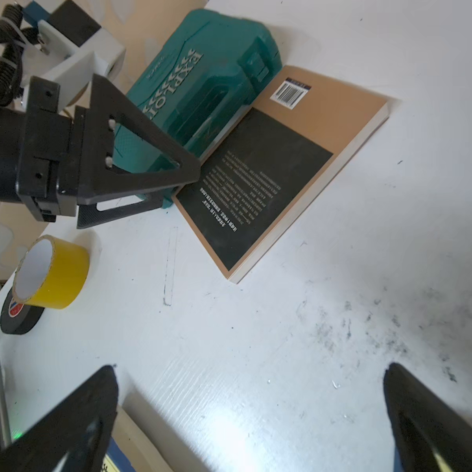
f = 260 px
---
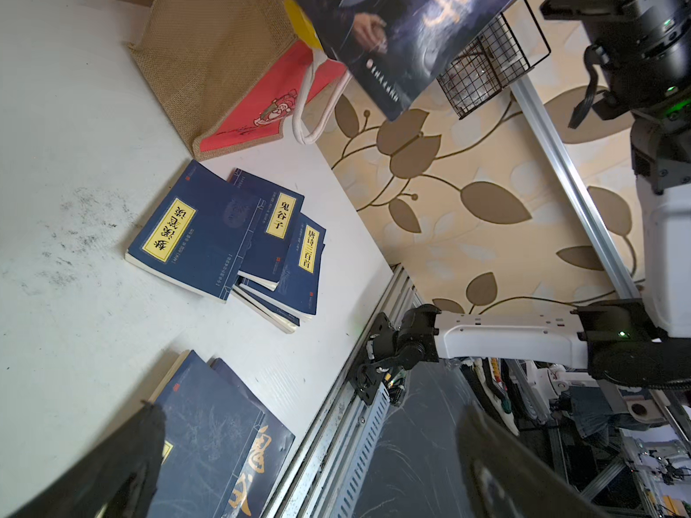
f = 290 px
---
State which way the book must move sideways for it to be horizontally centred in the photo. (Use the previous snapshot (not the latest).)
Left
